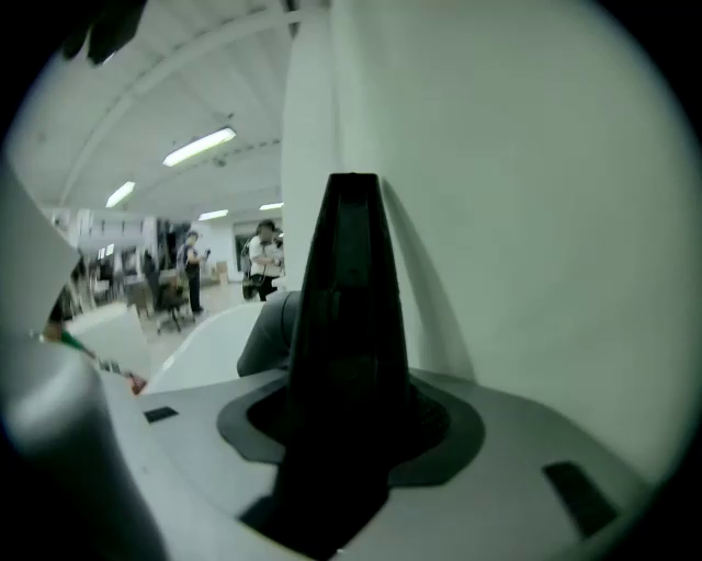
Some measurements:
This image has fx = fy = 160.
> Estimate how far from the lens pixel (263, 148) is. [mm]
The camera is 2059 millimeters from pixel (263, 148).
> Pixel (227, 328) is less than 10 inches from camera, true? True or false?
False
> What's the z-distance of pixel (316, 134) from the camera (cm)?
Roughly 36.5 centimeters from the viewpoint.
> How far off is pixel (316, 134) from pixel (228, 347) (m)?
About 1.157 meters, straight-line.
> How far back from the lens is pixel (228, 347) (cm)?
Somewhere near 83.8 centimeters.
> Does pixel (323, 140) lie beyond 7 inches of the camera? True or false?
True
